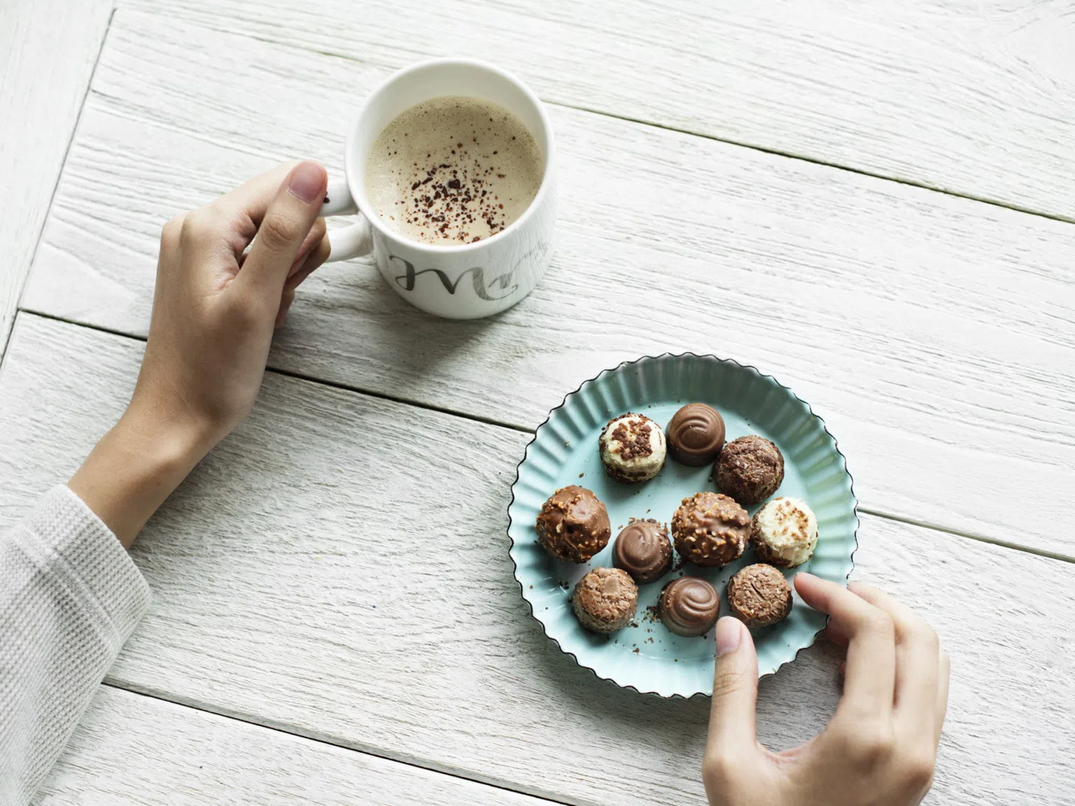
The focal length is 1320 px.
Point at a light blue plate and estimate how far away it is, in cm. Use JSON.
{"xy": [659, 502], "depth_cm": 59.1}
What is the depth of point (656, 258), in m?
0.622
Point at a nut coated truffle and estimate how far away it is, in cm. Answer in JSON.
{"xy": [573, 525], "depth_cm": 56.0}
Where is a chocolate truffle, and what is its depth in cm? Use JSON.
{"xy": [710, 529], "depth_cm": 56.5}
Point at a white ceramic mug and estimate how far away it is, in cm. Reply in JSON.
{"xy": [451, 264], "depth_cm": 54.3}
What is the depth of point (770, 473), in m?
0.574
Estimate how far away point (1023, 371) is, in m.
0.616
